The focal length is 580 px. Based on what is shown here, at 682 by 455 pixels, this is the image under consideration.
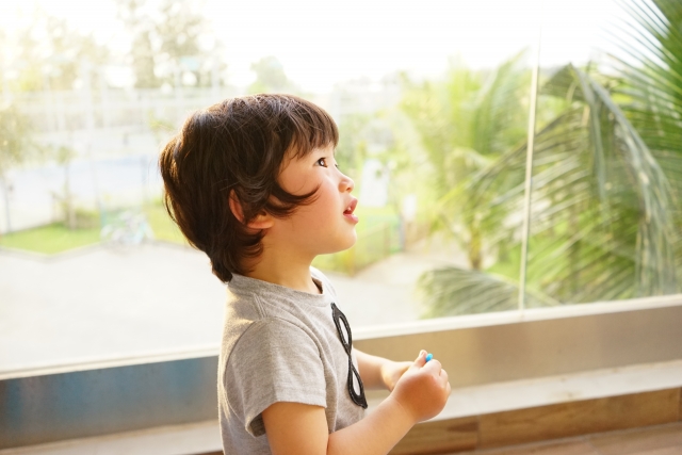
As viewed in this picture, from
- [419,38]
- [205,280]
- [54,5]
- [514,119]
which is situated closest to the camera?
[54,5]

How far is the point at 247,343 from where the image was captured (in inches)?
30.7

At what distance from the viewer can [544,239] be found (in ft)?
5.21

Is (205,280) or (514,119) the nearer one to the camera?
(205,280)

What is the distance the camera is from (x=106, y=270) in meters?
1.26

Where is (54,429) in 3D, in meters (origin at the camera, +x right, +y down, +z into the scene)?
(-0.57, 0.40, 1.16)

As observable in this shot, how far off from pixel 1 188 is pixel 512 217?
1.42m

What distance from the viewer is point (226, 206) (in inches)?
32.0

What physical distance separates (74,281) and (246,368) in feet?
2.15

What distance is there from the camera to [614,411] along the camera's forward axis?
132cm

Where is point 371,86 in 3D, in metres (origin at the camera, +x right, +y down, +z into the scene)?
(0.09, -0.40, 1.64)

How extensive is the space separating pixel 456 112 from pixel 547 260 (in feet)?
3.50

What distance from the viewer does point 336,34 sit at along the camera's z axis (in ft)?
4.78

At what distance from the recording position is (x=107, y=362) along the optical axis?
120 cm

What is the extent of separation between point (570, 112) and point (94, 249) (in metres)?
1.19

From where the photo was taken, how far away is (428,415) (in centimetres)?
85

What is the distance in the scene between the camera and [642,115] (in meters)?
1.49

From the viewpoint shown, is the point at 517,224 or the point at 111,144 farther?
the point at 517,224

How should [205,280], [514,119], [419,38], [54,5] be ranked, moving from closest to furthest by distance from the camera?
[54,5] < [205,280] < [419,38] < [514,119]

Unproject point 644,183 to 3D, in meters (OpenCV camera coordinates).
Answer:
(0.77, -0.11, 1.48)

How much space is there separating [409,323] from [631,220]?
0.65 metres

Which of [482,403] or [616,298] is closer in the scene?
[482,403]

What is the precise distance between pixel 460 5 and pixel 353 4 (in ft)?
1.37
